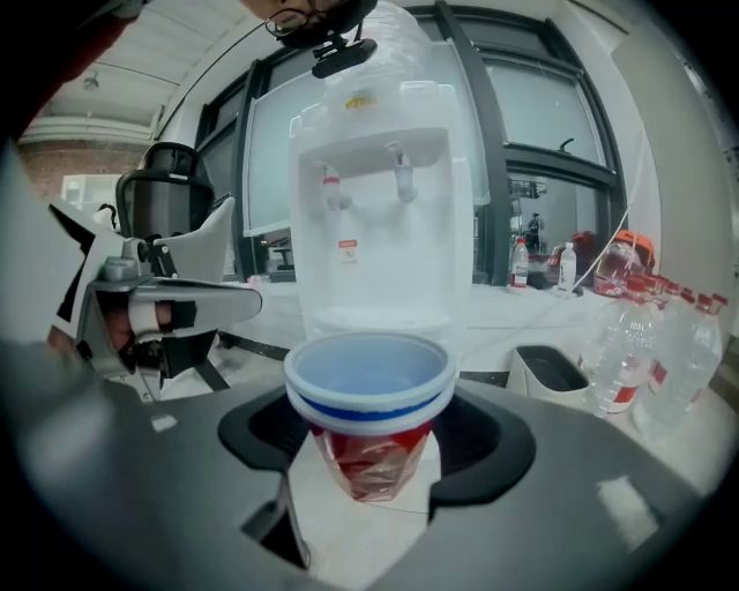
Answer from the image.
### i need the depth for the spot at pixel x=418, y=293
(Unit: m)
0.283 m

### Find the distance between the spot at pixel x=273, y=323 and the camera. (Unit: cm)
80.7 cm

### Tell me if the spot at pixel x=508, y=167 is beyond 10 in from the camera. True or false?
True

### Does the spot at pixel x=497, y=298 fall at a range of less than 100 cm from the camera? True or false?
True

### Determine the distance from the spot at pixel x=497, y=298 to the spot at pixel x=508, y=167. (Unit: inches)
26.7 in

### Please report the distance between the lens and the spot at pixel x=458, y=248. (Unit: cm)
22.7 cm

